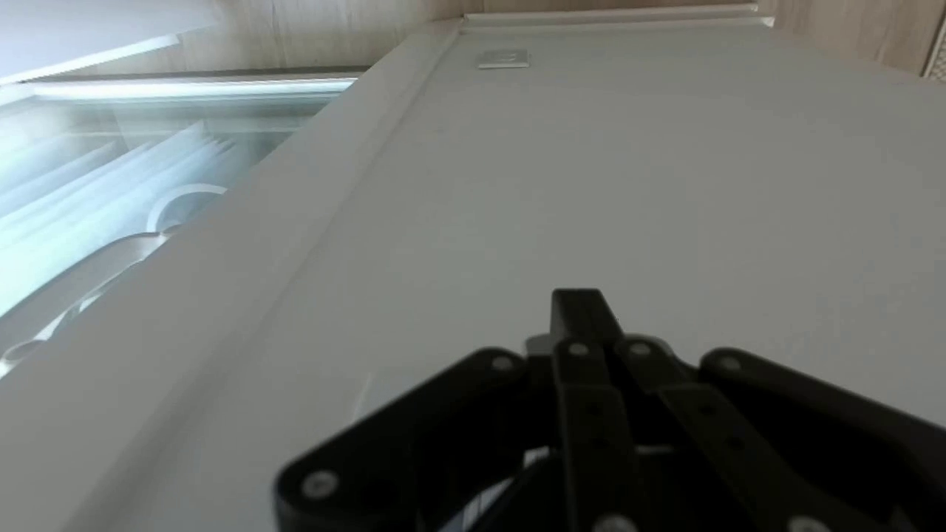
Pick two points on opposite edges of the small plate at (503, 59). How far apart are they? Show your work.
Physical size: about 7.4 cm
Edge pixels: (477, 60), (528, 58)
Size in the image = sqrt((528 - 477)^2 + (60 - 58)^2) = 51 px
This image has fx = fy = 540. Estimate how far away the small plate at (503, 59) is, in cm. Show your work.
Depth = focal length * physical size / size in the image = 540 * 7.4 / 51 = 78.4 cm
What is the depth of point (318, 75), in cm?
119.2
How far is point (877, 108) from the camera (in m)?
0.523
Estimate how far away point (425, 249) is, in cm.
31.1
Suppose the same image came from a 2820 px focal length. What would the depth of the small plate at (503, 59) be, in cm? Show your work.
Depth = focal length * physical size / size in the image = 2820 * 7.4 / 51 = 409.2 cm
